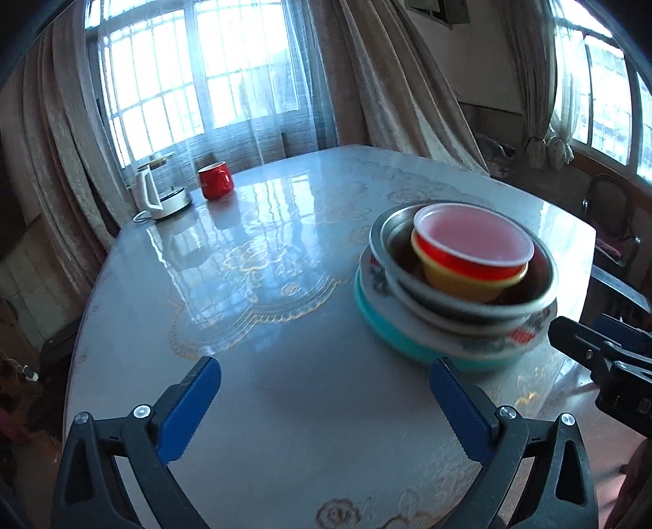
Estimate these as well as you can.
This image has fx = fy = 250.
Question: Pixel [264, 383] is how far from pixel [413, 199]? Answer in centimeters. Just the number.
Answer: 40.6

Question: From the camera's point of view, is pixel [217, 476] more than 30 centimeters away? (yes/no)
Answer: no

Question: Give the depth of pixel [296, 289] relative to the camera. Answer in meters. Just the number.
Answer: 0.275

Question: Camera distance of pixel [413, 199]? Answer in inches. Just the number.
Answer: 17.0

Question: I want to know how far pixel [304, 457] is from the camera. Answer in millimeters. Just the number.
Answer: 140

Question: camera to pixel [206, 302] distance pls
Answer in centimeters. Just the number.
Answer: 28.0

